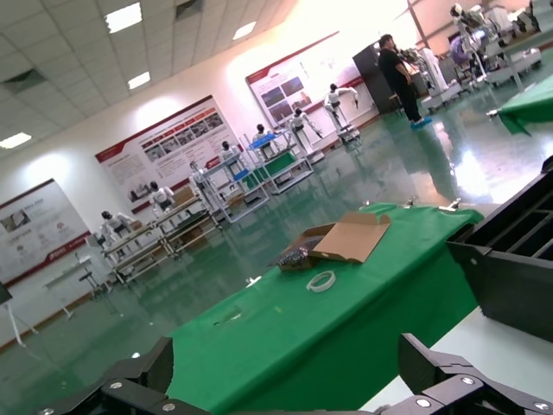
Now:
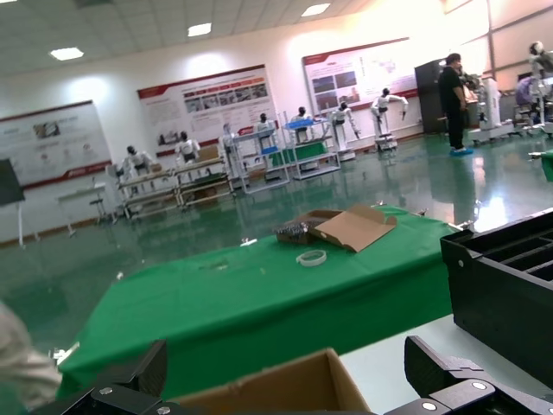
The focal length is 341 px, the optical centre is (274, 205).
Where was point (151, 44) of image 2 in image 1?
[96, 107]
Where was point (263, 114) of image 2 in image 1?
[224, 142]
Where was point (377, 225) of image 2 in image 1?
[372, 228]
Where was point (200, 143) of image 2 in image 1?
[173, 188]
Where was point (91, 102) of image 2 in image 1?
[52, 180]
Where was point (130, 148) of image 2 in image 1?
[104, 213]
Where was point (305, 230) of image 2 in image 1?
[305, 254]
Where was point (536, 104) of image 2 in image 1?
[473, 59]
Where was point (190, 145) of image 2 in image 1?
[163, 193]
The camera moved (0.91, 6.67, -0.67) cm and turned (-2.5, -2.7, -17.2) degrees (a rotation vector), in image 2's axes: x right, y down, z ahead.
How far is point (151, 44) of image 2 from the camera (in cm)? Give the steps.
Same point in image 1: (96, 107)
Lens distortion: small
With the camera's turn undone = (96, 107) rotated by (2.5, 2.7, 17.2) degrees = (152, 47)
Shift in y = 47 - 44 = 3 px, too small to triangulate
Estimated depth ≈ 679.4 cm
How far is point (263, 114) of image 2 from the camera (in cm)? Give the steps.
Same point in image 1: (224, 142)
Lens distortion: small
With the camera's turn undone = (224, 142) rotated by (2.5, 2.7, 17.2) degrees = (263, 117)
Shift in y = 117 - 114 = 3 px, too small to triangulate
Estimated depth ≈ 747.3 cm
